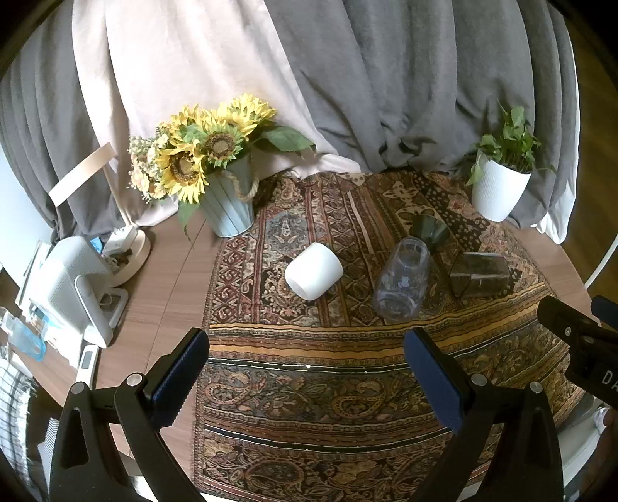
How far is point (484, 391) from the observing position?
5.4 centimetres

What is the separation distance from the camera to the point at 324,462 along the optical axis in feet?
0.609

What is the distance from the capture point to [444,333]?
267mm

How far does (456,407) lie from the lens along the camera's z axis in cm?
5.5

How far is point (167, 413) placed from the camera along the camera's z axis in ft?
0.191

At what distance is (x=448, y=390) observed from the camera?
0.206 ft

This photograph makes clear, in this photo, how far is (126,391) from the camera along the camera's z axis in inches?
2.04

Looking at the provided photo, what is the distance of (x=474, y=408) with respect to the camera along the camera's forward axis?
1.93 inches

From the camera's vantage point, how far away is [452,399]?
59mm
